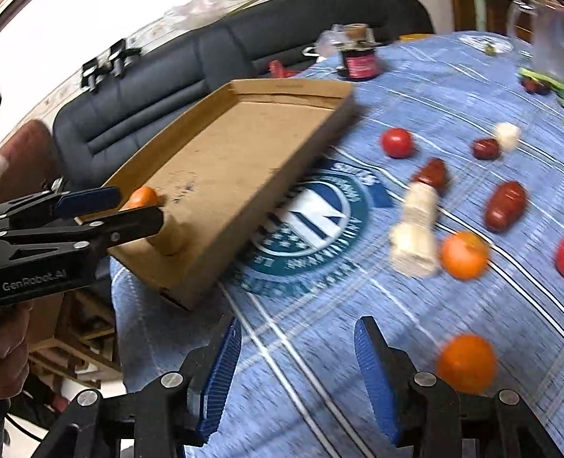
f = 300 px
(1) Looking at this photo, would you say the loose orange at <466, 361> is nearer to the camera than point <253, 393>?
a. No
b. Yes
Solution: b.
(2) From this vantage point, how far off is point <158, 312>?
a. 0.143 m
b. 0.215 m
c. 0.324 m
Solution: b.
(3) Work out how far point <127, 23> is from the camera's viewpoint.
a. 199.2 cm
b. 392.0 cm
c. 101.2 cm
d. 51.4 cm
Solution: c.
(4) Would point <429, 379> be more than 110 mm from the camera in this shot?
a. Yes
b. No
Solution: b.
